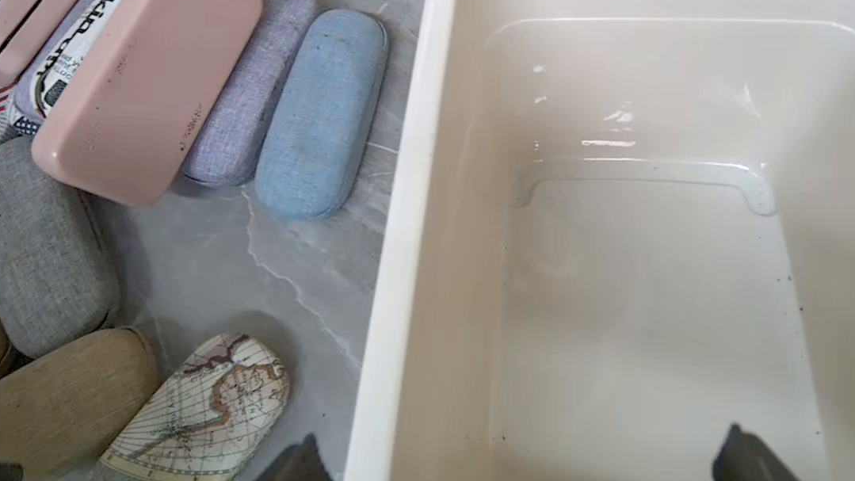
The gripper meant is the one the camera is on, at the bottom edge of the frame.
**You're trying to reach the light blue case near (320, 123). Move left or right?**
The answer is left.

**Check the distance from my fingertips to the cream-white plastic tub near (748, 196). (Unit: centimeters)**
That's about 31 centimeters.

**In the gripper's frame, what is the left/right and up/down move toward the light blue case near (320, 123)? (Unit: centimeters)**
The alignment correction needed for the light blue case near (320, 123) in gripper coordinates is 13 centimeters left and 5 centimeters down.

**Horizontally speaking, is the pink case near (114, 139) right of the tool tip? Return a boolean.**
false

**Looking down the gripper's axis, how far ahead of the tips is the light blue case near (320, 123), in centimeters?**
Approx. 28 centimeters.

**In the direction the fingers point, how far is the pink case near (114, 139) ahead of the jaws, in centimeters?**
23 centimeters from the fingertips.

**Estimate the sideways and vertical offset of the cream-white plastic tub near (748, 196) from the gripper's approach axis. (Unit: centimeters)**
Move the gripper 16 centimeters right and 9 centimeters down.

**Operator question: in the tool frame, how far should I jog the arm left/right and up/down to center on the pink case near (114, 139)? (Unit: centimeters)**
To center the pink case near (114, 139) on the tool axis, the gripper moves 24 centimeters left and 4 centimeters down.

